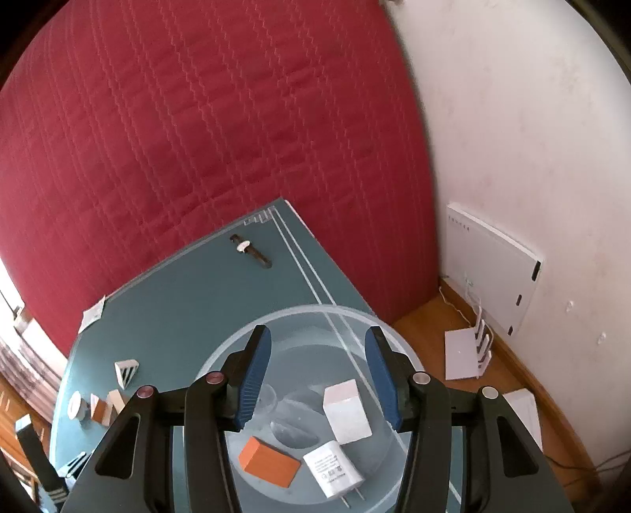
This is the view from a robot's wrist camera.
less depth (the white block at pixel (347,410) vs pixel (261,328)): pixel (261,328)
less depth (pixel (216,281) vs the white plug adapter at pixel (333,469)): the white plug adapter at pixel (333,469)
less depth (the orange block at pixel (269,461) vs pixel (372,207)): the orange block at pixel (269,461)
less depth (pixel (183,236) vs pixel (286,377)): pixel (286,377)
less depth (pixel (408,361) vs pixel (142,133)): pixel (408,361)
the white plug adapter at pixel (333,469) to the orange block at pixel (269,461) dist: 5.3cm
